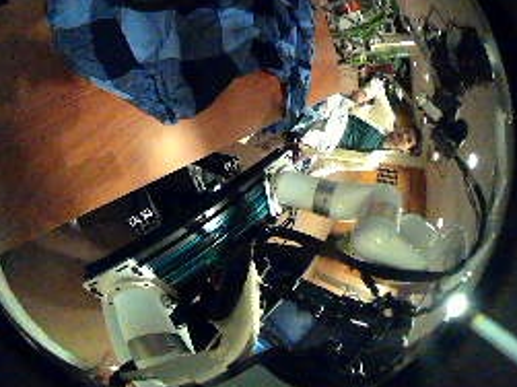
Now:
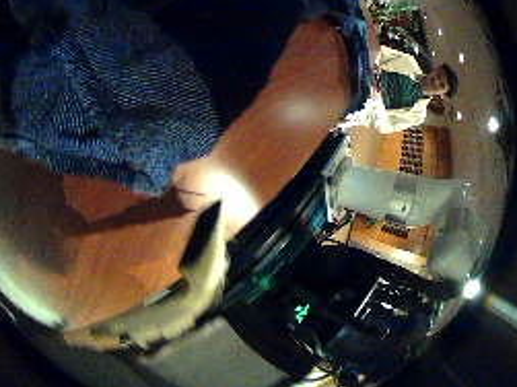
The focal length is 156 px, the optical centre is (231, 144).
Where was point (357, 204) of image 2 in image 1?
[291, 199]
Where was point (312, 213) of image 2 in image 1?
[254, 198]
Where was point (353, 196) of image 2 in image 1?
[287, 191]
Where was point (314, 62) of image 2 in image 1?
[247, 95]
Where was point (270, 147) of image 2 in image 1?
[215, 127]
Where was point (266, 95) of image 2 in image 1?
[216, 106]
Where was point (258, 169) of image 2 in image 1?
[208, 134]
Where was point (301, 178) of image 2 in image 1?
[248, 171]
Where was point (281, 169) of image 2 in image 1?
[219, 139]
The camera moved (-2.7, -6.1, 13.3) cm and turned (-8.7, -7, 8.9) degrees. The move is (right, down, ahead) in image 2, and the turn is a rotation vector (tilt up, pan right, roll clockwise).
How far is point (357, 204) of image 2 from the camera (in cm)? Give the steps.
Match in image 1: (291, 199)
Lens distortion: too large to triangulate
Estimated depth: about 23.1 cm
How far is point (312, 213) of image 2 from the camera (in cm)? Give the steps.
Match in image 1: (254, 198)
Lens distortion: too large to triangulate
Estimated depth: about 24.9 cm
